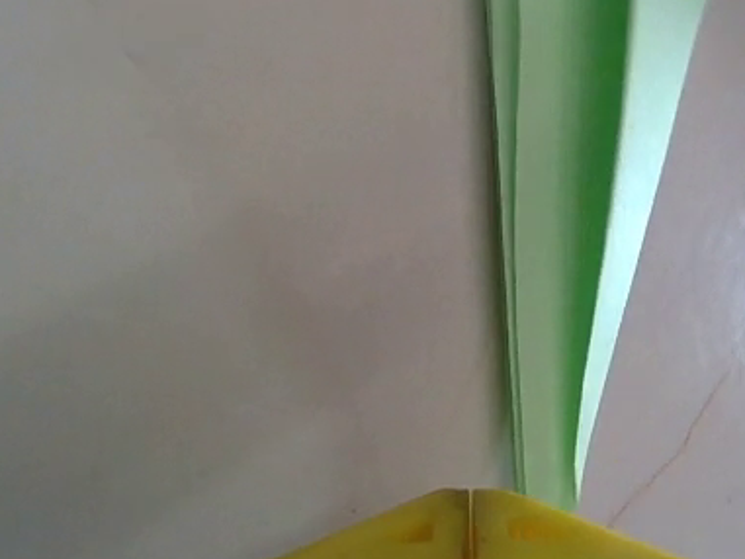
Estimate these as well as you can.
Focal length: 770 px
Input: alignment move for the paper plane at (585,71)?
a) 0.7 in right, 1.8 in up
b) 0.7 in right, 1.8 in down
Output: a) 0.7 in right, 1.8 in up
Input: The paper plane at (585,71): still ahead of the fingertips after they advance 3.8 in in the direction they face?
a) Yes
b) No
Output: b) No
